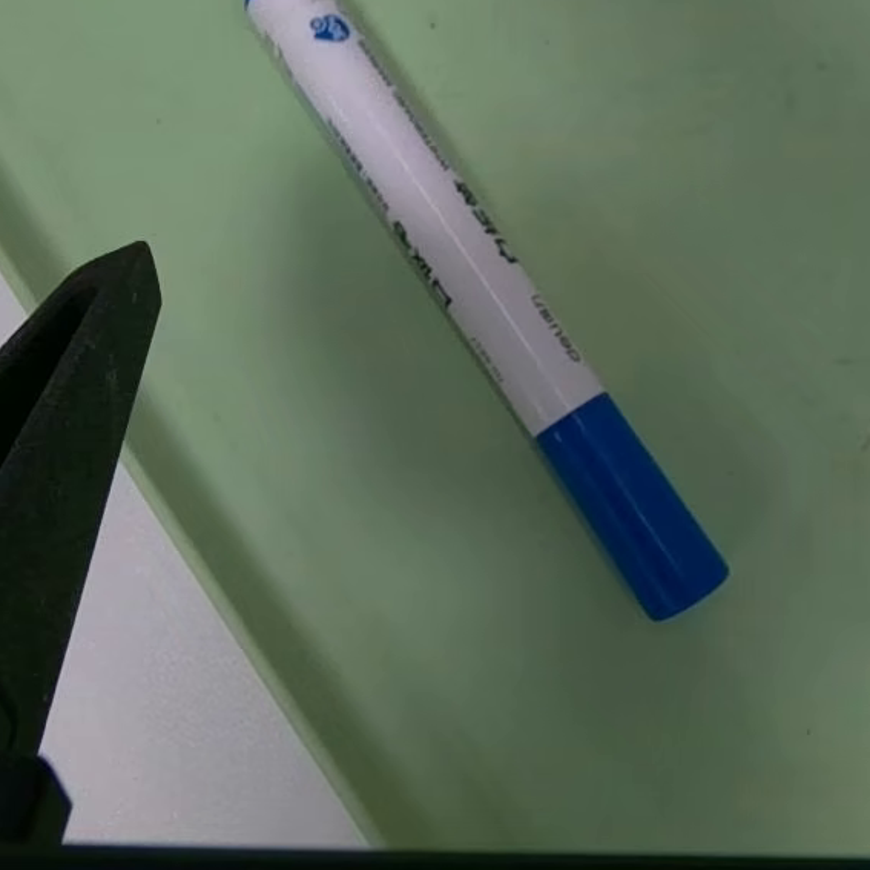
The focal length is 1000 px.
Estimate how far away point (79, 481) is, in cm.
9.5
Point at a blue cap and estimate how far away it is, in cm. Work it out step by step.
Position in the image: (632, 507)
Opposite edges: (569, 413), (695, 602)
Apparent size = sqrt((695 - 569)^2 + (602 - 413)^2) = 227 px
Physical size: about 3.8 cm
Distance = focal length * physical size / apparent size = 1000 * 3.8 / 227 = 16.7 cm
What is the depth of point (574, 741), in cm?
18.0
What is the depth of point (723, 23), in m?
0.19
